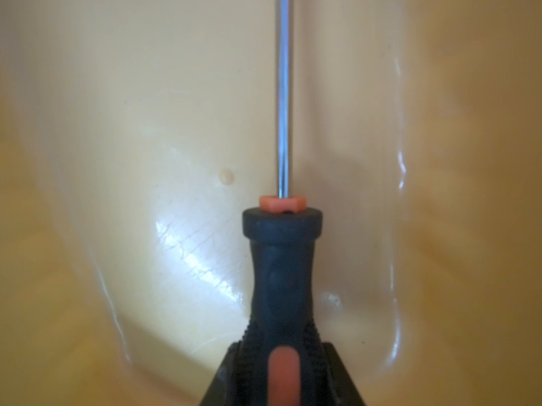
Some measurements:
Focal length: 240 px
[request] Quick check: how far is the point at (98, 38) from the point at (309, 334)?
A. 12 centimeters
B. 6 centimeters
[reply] A
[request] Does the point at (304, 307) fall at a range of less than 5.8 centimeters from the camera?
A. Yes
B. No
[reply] B
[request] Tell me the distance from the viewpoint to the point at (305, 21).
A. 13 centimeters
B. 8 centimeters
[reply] B
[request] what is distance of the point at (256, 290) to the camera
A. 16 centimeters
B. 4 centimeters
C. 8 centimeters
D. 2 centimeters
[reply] C
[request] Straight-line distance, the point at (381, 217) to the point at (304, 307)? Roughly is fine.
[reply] 5 centimeters
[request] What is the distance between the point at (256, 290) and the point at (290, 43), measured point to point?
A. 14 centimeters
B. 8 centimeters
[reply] B
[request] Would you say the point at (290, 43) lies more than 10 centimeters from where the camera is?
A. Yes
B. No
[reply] B
